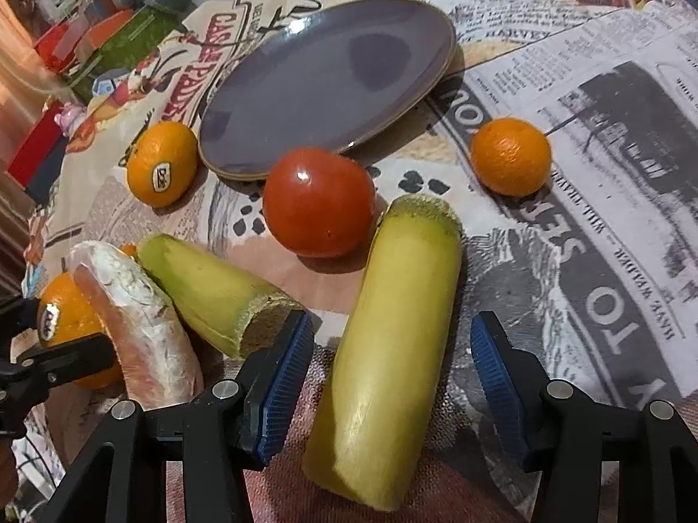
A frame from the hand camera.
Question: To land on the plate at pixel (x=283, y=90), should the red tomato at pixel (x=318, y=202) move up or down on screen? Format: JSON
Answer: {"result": "up"}

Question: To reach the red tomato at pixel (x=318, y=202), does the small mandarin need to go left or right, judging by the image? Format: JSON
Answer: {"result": "left"}

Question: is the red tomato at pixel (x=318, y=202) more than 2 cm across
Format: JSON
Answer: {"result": true}

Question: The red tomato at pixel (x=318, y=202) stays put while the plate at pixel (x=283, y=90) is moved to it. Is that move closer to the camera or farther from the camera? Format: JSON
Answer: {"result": "closer"}

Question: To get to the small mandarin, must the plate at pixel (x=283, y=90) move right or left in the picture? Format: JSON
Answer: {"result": "right"}

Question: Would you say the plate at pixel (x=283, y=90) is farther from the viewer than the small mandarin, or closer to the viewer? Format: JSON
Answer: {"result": "farther"}

